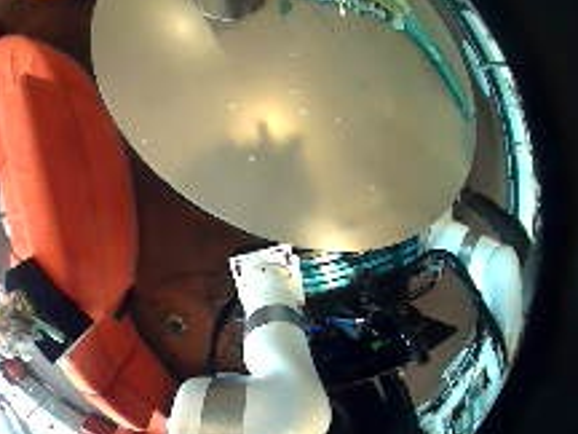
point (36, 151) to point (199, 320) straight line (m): 1.29
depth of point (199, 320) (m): 1.13
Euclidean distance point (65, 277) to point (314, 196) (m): 0.80
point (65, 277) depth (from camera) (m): 0.37
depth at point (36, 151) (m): 0.25
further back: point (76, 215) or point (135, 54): point (76, 215)
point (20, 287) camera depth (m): 0.22
